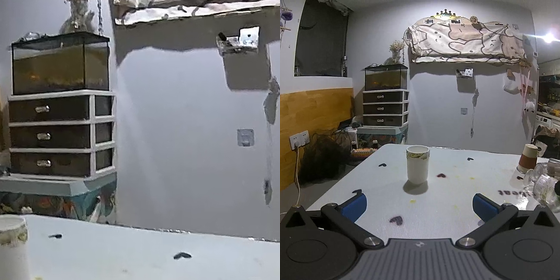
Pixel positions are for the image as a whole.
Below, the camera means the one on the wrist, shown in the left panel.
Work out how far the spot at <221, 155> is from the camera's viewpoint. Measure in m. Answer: 1.27 m.
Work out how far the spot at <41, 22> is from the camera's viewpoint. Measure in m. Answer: 1.47 m.
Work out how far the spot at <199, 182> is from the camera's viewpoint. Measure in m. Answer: 1.30 m.
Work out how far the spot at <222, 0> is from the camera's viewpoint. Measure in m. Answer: 1.17 m.
